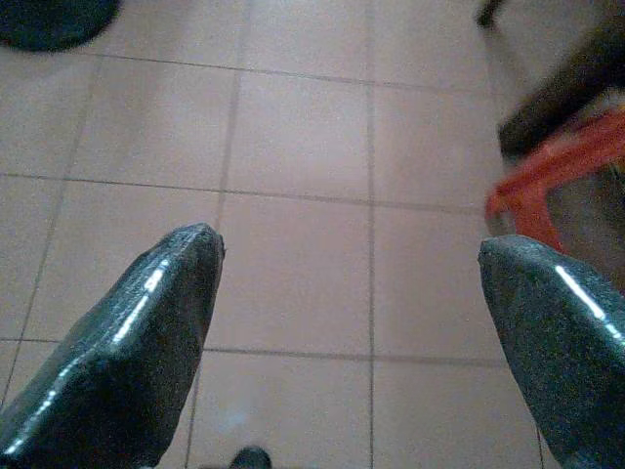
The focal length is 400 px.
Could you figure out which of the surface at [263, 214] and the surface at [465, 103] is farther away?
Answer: the surface at [465, 103]
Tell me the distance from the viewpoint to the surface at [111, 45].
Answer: 90.2 cm
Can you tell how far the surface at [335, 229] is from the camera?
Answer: 78.4 cm
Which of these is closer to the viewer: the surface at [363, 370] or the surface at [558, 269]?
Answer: the surface at [558, 269]
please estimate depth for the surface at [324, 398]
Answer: 67.4 cm
